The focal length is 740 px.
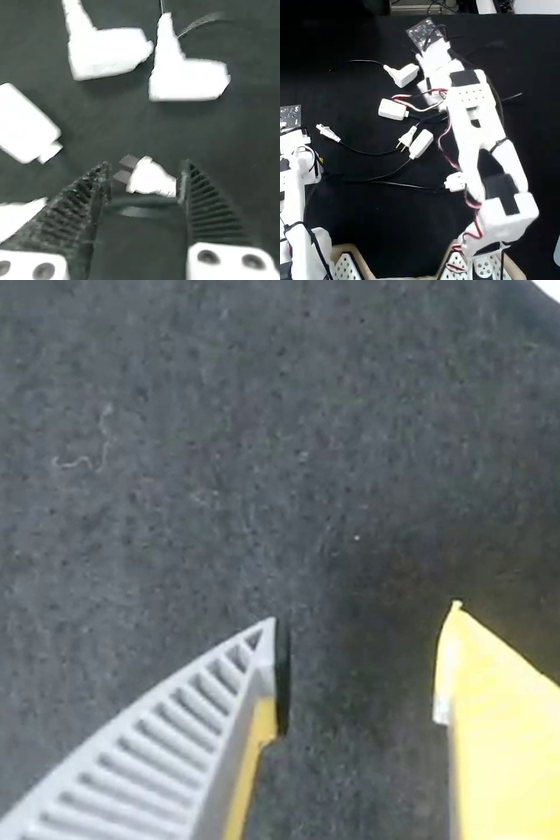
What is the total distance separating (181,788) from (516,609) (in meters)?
0.076

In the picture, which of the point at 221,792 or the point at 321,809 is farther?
the point at 321,809

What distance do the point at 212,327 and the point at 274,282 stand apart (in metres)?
0.014

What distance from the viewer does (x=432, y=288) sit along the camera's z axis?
13.1 cm

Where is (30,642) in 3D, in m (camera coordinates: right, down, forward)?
(-0.049, 0.016, 0.149)

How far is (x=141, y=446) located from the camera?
14.2 cm

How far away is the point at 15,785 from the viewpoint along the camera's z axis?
0.154 m

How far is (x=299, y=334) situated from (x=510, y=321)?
0.038m

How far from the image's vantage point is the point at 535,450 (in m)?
0.133

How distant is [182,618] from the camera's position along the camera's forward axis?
0.475 feet

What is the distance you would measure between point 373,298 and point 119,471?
2.27 inches

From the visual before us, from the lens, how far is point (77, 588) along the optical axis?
14.7 centimetres

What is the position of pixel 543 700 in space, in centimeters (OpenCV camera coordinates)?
(3.8, 2.0, 10.6)

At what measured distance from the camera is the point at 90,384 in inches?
5.56

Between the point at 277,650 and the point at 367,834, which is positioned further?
the point at 367,834

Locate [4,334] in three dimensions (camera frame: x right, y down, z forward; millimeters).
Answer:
(-52, -43, 142)

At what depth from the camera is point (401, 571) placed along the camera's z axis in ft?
0.455

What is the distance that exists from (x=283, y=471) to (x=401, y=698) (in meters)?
0.049

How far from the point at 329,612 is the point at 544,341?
64 millimetres

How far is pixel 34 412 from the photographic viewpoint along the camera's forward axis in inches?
5.64

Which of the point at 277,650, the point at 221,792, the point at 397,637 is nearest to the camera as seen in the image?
the point at 221,792

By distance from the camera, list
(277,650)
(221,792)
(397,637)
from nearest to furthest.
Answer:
1. (221,792)
2. (277,650)
3. (397,637)
